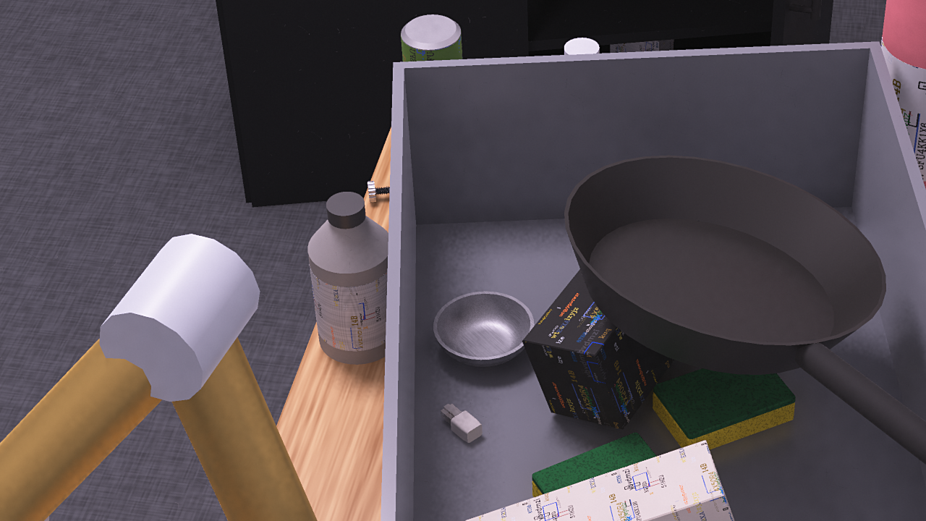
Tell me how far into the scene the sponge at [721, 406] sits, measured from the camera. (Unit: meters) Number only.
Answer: 1.46
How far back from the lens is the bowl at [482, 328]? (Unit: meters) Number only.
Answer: 1.57
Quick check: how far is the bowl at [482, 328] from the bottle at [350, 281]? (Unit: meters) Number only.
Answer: 0.13
